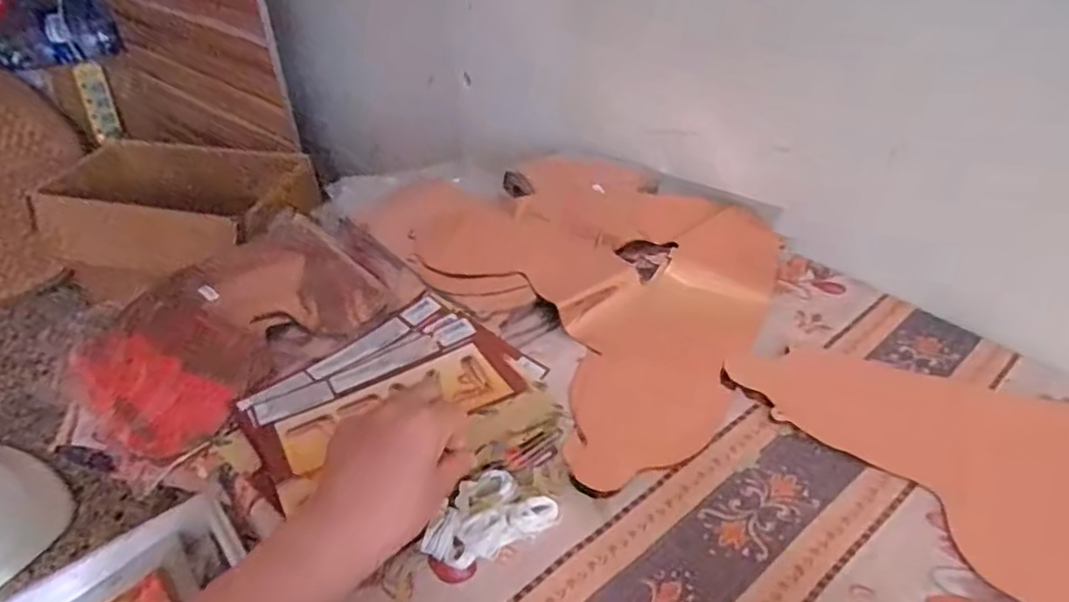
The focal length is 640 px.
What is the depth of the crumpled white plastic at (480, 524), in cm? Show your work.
Endpoints: (420, 551), (539, 489)
Real size ≈ 9.8 cm
Apparent size = sqrt((539 - 420)^2 + (551 - 489)^2) = 134 px
Depth = focal length * real size / apparent size = 640 * 9.8 / 134 = 46.8 cm
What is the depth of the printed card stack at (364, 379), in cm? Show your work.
Endpoints: (242, 429), (541, 363)
Real size ≈ 24.7 cm
Apparent size = sqrt((541 - 242)^2 + (429 - 363)^2) = 306 px
Depth = focal length * real size / apparent size = 640 * 24.7 / 306 = 51.7 cm
